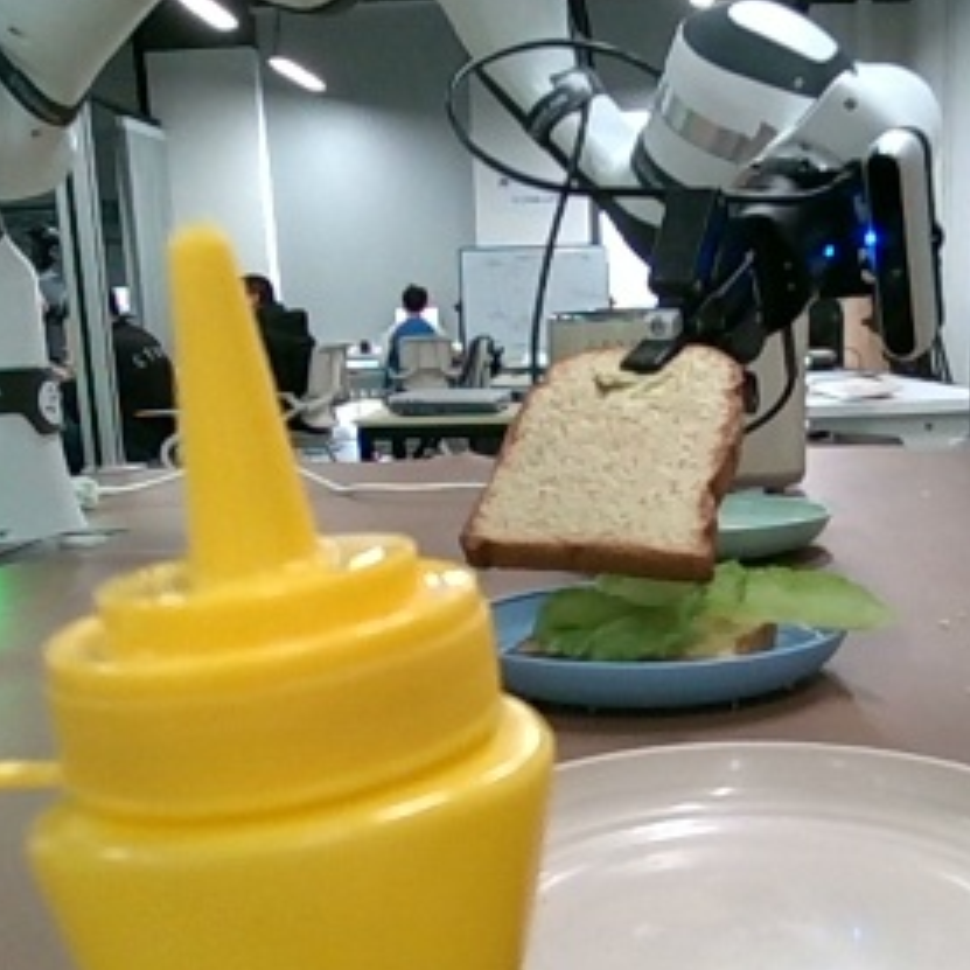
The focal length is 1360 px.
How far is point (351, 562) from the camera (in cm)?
10.2
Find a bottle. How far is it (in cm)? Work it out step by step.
Position in the image: (306, 968)
Opposite edges: (33, 861), (537, 856)
Size in pixels = √((537 - 33)² + (861 - 856)²) = 504 px
True size ≈ 3.8 cm
Distance from the camera = focal length × true size / size in pixels = 1360 × 3.8 / 504 = 10.3 cm
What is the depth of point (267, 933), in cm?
9.8
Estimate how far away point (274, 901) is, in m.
0.097
